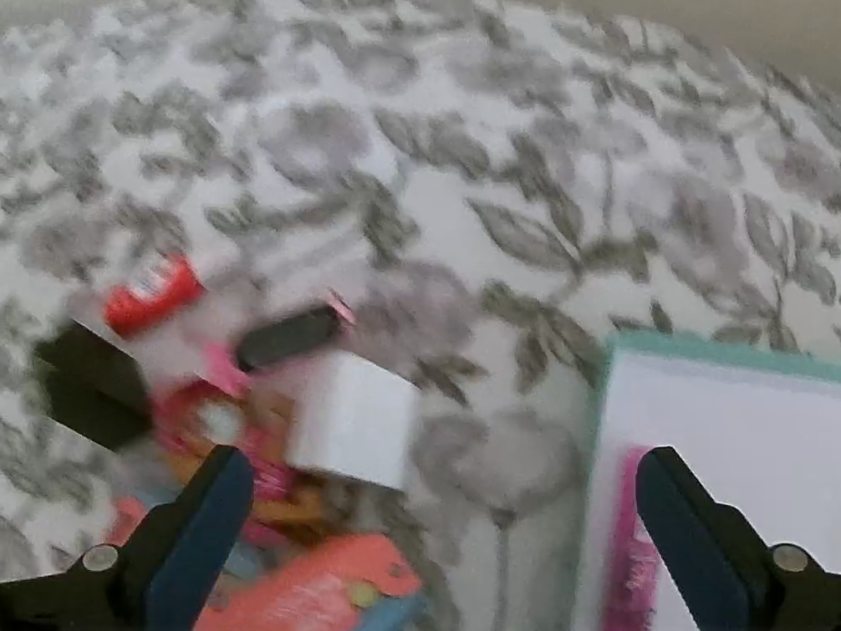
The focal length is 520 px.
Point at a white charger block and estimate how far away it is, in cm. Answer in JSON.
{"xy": [352, 429], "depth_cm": 17.4}
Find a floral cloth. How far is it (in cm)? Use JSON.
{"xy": [510, 184], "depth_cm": 26.7}
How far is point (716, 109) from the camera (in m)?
0.301
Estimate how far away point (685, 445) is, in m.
0.202
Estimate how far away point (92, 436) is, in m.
0.184
